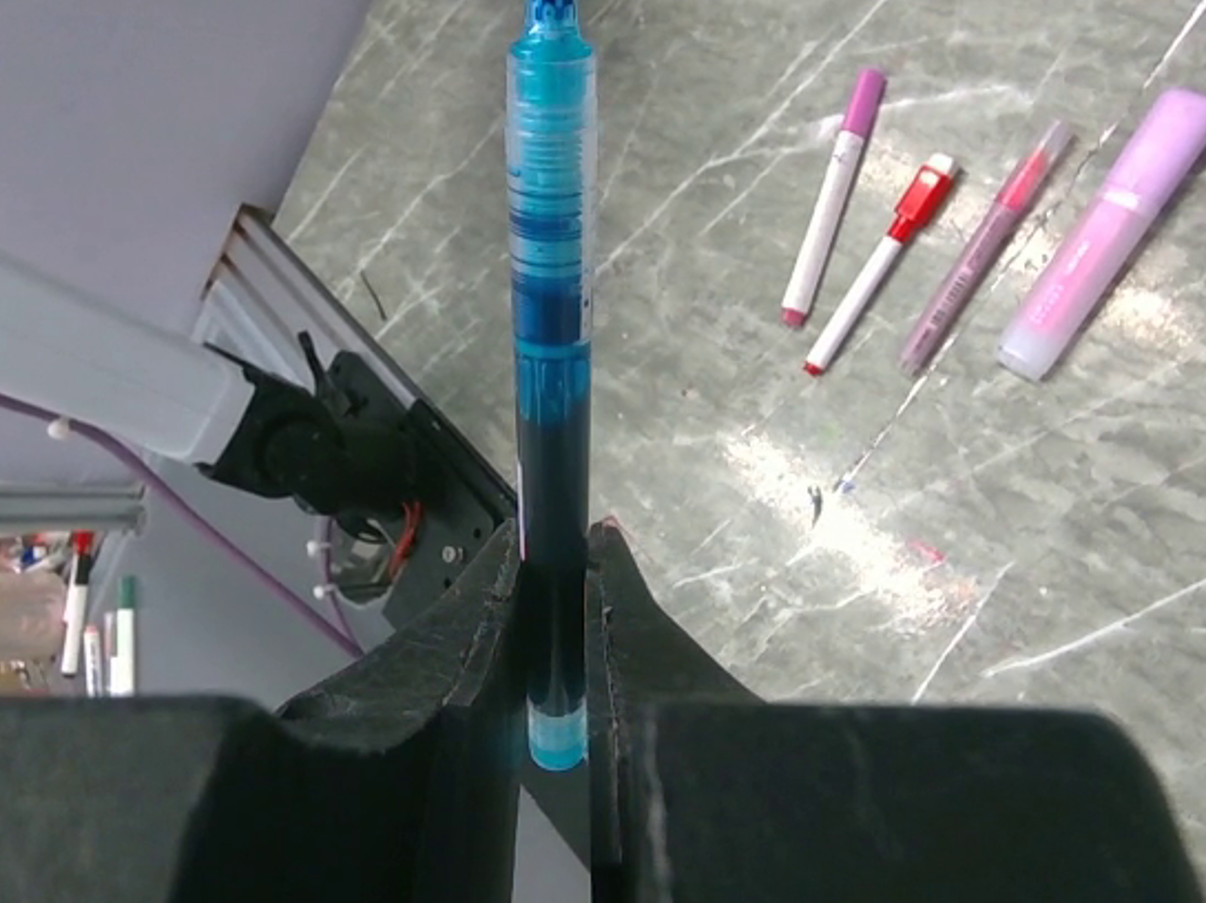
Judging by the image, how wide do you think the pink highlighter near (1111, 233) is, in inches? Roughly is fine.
Roughly 1 in.

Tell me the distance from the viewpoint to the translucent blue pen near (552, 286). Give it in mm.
It's roughly 100 mm from the lens.

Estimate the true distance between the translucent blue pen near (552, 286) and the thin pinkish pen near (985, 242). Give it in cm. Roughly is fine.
Close to 32 cm.

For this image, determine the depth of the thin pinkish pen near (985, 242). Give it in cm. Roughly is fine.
Its depth is about 37 cm.

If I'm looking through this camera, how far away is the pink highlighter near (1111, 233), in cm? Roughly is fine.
Maybe 33 cm.

